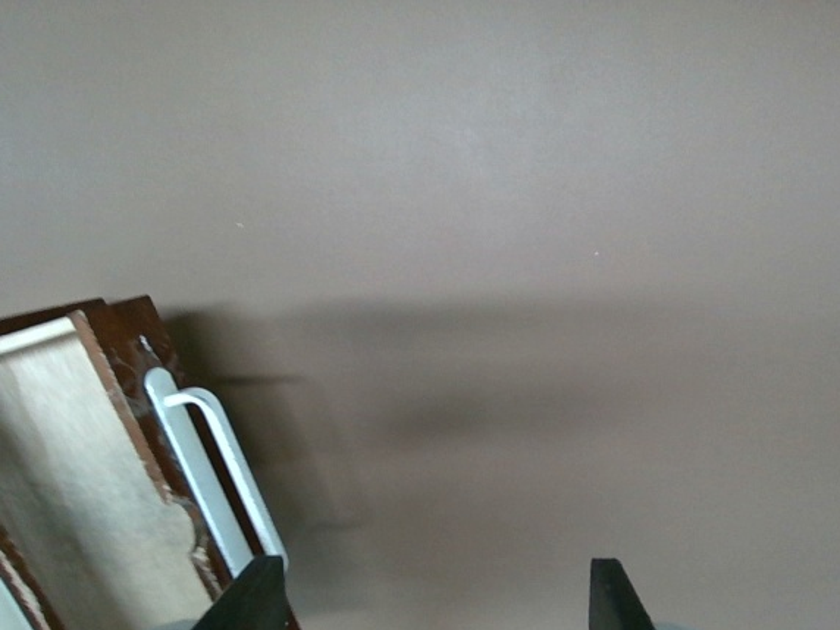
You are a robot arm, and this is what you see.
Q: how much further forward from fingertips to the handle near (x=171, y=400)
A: The handle near (x=171, y=400) is 0.25 m ahead.
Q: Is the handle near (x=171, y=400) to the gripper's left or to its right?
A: For the handle near (x=171, y=400), it's left.
